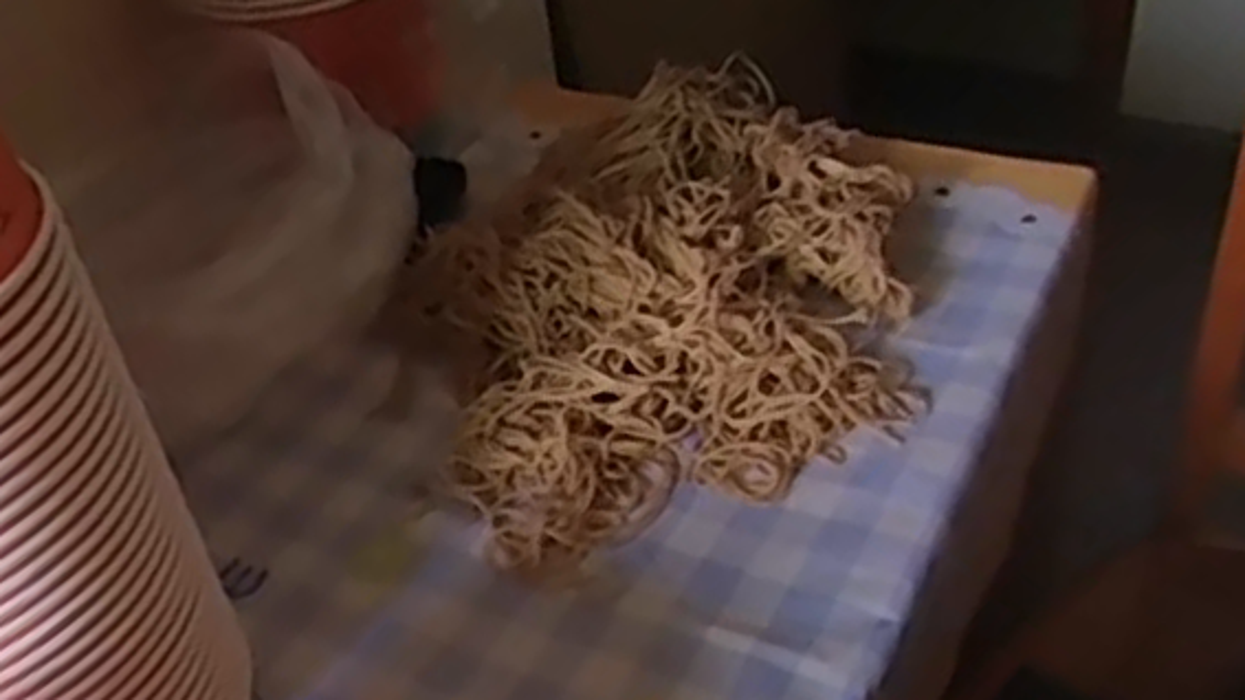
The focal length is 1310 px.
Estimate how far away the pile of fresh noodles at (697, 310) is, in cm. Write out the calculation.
Endpoints: (421, 341), (914, 182)
Actual size ≈ 27.0 cm
Size in pixels = sqrt((914 - 421)^2 + (341 - 182)^2) = 518 px
Distance = focal length * actual size / size in pixels = 1310 * 27.0 / 518 = 68.3 cm
